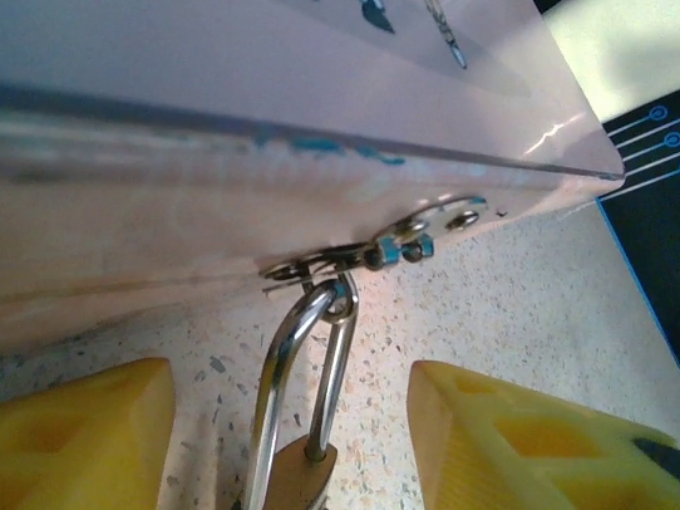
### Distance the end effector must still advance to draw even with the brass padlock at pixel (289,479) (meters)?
About 0.007 meters

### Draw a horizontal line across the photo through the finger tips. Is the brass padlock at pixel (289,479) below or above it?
Below

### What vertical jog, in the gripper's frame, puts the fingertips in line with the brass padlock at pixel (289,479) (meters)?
0.039 meters down

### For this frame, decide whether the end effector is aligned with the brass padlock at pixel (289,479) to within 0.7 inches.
No

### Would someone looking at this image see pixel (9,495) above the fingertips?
No

